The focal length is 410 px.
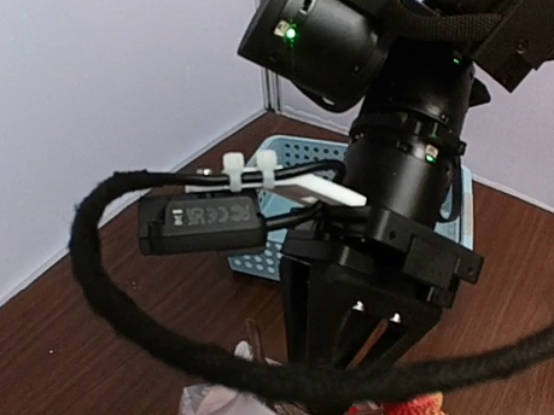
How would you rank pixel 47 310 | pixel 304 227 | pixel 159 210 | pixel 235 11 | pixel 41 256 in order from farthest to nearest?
pixel 235 11, pixel 41 256, pixel 47 310, pixel 304 227, pixel 159 210

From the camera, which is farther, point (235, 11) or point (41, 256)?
point (235, 11)

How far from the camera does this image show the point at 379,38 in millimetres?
170

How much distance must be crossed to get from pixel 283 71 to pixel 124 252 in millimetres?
454

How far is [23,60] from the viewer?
0.448 metres

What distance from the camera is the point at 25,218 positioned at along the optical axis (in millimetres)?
523

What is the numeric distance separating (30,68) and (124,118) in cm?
18.3

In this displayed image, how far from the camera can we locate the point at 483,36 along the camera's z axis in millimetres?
148

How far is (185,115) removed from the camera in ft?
2.344

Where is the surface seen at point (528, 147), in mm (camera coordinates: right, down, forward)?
(418, -106, 587)

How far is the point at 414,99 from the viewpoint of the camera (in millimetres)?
183

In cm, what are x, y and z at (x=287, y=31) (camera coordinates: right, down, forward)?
(0.4, -7.6, 16.5)

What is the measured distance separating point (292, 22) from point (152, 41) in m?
0.522

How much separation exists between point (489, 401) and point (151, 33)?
684 mm

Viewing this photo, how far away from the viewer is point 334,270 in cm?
16.6

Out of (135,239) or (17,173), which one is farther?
(135,239)

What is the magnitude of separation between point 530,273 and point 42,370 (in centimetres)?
63.8

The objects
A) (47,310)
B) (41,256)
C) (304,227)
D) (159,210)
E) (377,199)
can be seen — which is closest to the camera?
(159,210)

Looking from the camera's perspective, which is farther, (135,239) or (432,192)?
(135,239)

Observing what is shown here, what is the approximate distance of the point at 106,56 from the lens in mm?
549

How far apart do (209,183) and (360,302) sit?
0.081 metres

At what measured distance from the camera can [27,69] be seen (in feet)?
1.495

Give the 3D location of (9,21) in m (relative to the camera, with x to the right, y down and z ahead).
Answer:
(-0.345, -0.242, 0.409)
